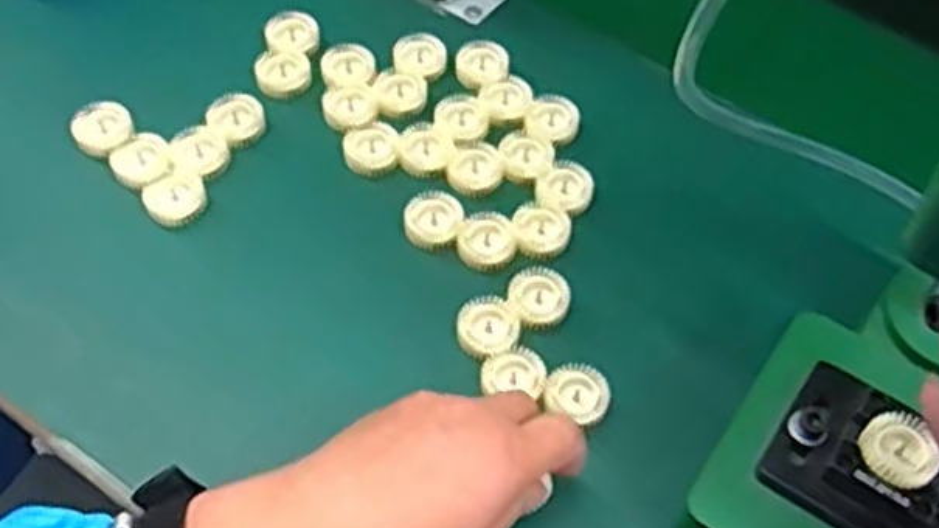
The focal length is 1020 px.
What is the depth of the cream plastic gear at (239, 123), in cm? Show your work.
Edges: (204, 120), (266, 120)
Real size ≈ 3.5 cm
Size in pixels = 266 - 204 = 62 px
Depth = focal length · real size / size in pixels = 1020 · 3.5 / 62 = 57.6 cm
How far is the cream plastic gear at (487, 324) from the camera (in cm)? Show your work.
Edges: (455, 327), (521, 327)
Real size ≈ 3.3 cm
Size in pixels = 521 - 455 = 66 px
Depth = focal length · real size / size in pixels = 1020 · 3.3 / 66 = 51.0 cm
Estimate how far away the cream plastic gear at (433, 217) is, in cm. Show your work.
Edges: (402, 220), (465, 220)
Real size ≈ 3.4 cm
Size in pixels = 465 - 402 = 63 px
Depth = focal length · real size / size in pixels = 1020 · 3.4 / 63 = 55.0 cm
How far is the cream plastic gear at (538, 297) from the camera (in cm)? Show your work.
Edges: (505, 296), (571, 296)
Real size ≈ 3.4 cm
Size in pixels = 571 - 505 = 66 px
Depth = focal length · real size / size in pixels = 1020 · 3.4 / 66 = 52.5 cm
